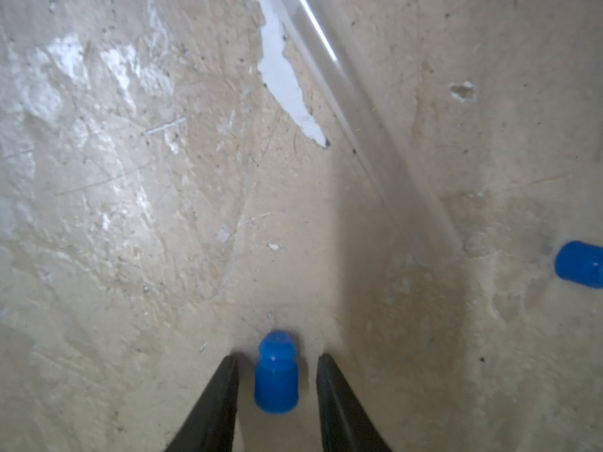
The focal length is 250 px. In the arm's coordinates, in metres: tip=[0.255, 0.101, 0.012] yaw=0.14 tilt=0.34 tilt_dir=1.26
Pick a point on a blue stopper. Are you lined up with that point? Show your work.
Blue stopper: pixel (277, 371)
Where the gripper would land: (278, 369)
Offset right in the picture ~ -0.002 m
Offset up in the picture ~ 0.006 m
Picture right, in the arm's axes = (cos(yaw), sin(yaw)) = (cos(0.14), sin(0.14)) = (0.990, 0.140)
Picture up, in the arm's axes = (-sin(yaw), cos(yaw)) = (-0.140, 0.990)
Move = offset right * picture right + offset up * picture up = -0.002 * (0.990, 0.140) + 0.006 * (-0.140, 0.990) = (-0.003, 0.006) m
New position = tip + move = (0.255, 0.101) + (-0.003, 0.006) = (0.252, 0.107) m
Distance to move = sqrt((-0.003)**2 + 0.006**2) = 0.007 m
Lined up (within 0.02 m)? 0.007 < 0.02, so yes
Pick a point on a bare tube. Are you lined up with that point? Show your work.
Bare tube: pixel (315, 24)
Where the gripper would land: (278, 369)
Offset right in the picture ~ 0.012 m
Offset up in the picture ~ 0.110 m
Picture right, in the arm's axes = (cos(yaw), sin(yaw)) = (cos(0.14), sin(0.14)) = (0.990, 0.140)
Picture up, in the arm's axes = (-sin(yaw), cos(yaw)) = (-0.140, 0.990)
Move = offset right * picture right + offset up * picture up = 0.012 * (0.990, 0.140) + 0.110 * (-0.140, 0.990) = (-0.004, 0.111) m
New position = tip + move = (0.255, 0.101) + (-0.004, 0.111) = (0.251, 0.212) m
Distance to move = sqrt((-0.004)**2 + 0.111**2) = 0.111 m
Lined up (within 0.02 m)? 0.111 >= 0.02, so no
